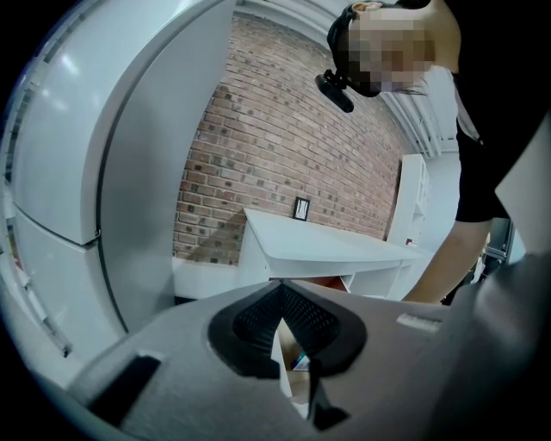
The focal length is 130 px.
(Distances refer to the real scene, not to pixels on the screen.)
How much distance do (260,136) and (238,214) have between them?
0.498 metres

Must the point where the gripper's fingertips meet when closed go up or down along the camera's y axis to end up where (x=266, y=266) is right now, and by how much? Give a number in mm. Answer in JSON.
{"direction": "down", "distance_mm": 62}

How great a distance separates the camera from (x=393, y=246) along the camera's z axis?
0.772 metres

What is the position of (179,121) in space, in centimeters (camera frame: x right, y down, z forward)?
(-36.3, -35.1, 33.2)

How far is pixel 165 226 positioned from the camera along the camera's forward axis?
0.473 metres

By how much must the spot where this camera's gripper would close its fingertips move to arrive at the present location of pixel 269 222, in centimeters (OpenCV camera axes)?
(-5.1, -3.5, 40.0)

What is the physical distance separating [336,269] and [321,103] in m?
1.156

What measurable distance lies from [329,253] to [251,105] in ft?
2.980

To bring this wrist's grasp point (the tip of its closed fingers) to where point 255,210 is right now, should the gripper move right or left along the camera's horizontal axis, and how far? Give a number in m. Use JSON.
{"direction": "left", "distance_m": 0.159}

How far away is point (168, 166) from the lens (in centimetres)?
38.2

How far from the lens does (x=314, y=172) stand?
0.891 meters

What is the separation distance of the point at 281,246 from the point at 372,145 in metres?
1.496

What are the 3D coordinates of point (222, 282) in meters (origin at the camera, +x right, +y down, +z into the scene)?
(-0.382, 0.428, 0.771)

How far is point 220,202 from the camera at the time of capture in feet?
2.320

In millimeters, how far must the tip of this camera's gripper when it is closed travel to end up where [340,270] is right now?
312

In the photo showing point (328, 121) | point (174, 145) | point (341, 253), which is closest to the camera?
point (341, 253)

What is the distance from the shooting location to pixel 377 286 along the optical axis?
0.648 metres

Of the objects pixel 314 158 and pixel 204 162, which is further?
pixel 314 158

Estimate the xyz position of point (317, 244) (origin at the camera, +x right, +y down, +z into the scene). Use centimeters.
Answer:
(11.4, 8.0, 38.2)

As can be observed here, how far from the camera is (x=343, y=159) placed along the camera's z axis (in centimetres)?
96.7

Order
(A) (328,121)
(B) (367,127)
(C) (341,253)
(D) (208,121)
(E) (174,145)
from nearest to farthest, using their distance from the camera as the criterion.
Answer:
(C) (341,253) → (E) (174,145) → (D) (208,121) → (A) (328,121) → (B) (367,127)

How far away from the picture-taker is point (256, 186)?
0.766m

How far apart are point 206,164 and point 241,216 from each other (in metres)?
0.366

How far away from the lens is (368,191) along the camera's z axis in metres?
1.158

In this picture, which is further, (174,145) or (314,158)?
(314,158)

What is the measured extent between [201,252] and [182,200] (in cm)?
33.2

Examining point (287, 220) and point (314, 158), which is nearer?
point (287, 220)
